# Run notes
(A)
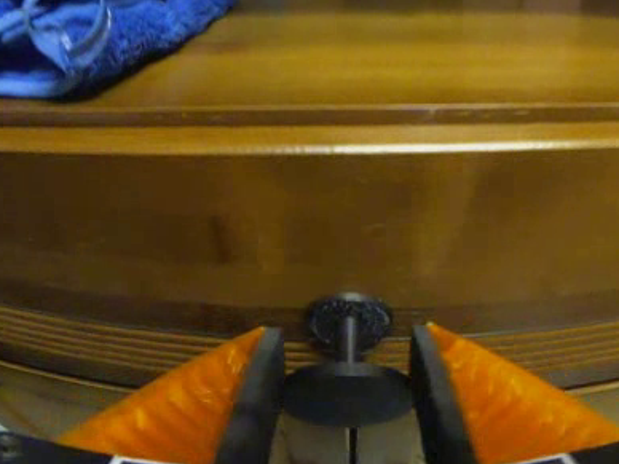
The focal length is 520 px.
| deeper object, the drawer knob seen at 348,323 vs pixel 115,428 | The drawer knob seen at 348,323 |
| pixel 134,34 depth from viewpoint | 152 mm |
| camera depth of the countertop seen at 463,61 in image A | 154 mm |
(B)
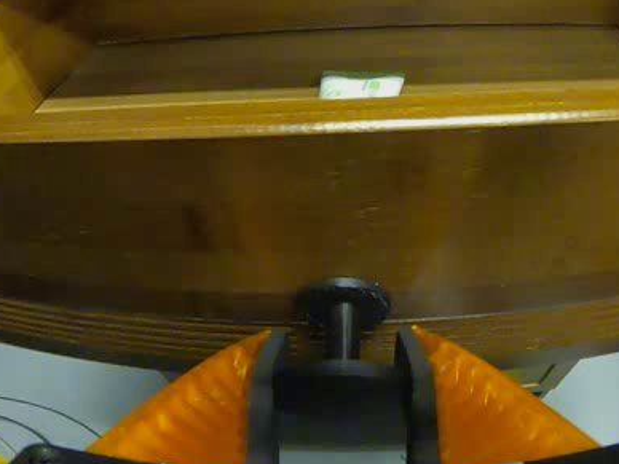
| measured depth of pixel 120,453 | 91 mm |
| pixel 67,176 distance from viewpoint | 130 mm |
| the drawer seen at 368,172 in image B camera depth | 122 mm |
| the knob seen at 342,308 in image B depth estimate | 150 mm |
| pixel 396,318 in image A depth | 151 mm |
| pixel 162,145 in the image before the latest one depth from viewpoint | 125 mm |
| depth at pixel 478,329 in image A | 153 mm |
